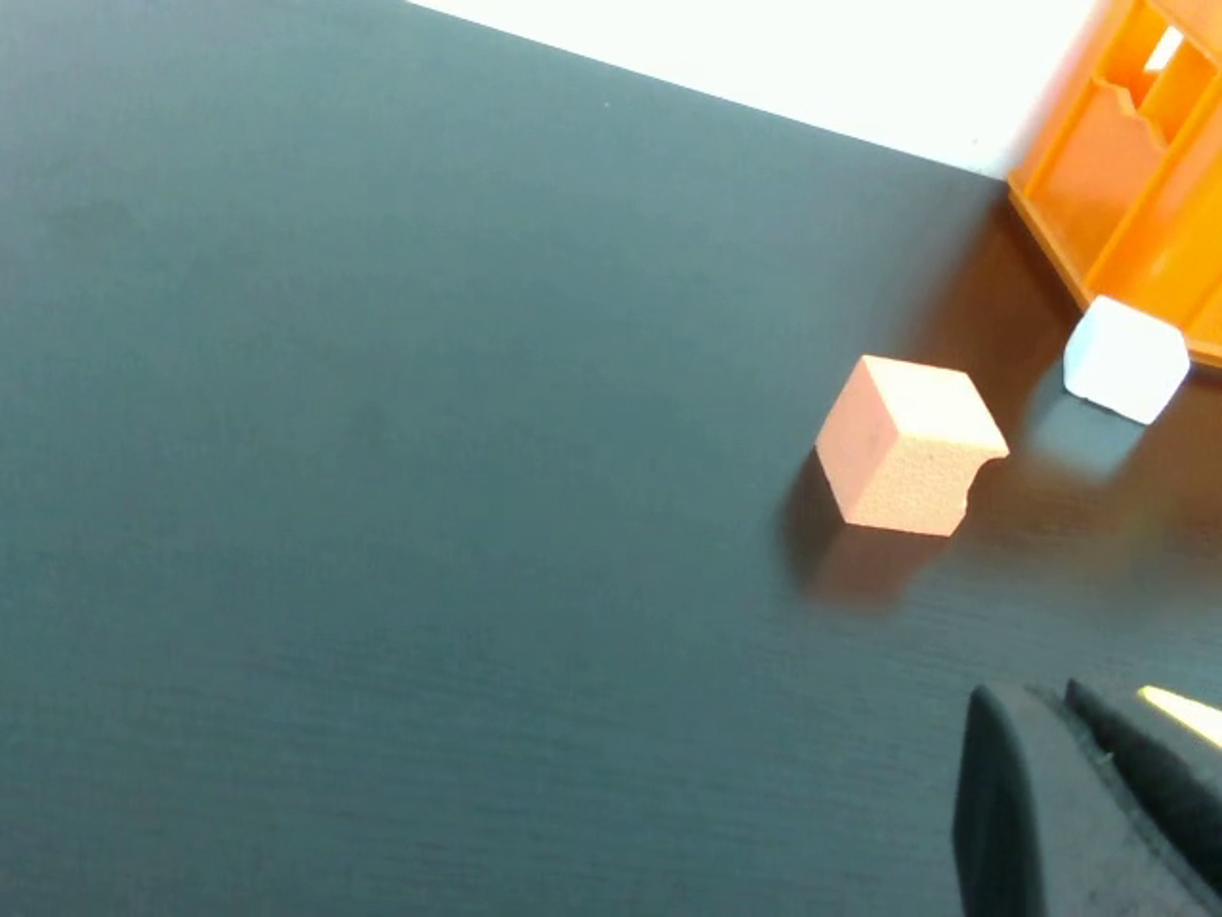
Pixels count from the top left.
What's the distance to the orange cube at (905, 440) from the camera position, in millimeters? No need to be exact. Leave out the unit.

333

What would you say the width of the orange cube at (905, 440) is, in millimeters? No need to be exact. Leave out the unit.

54

